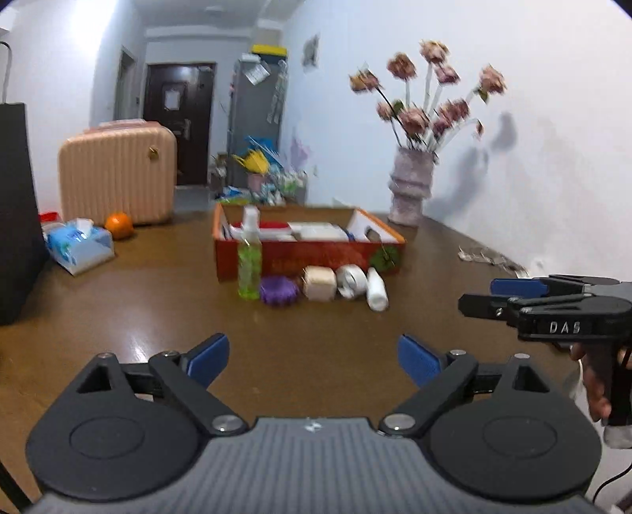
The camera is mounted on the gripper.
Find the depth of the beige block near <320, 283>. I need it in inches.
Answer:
16.3 in
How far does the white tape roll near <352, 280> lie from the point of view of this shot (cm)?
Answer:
42.1 cm
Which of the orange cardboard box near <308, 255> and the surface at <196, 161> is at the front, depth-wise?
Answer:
The orange cardboard box near <308, 255>
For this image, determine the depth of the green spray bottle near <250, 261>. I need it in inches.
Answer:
15.1 in
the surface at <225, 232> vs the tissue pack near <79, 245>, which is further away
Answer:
The surface at <225, 232>
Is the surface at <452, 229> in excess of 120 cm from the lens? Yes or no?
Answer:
No
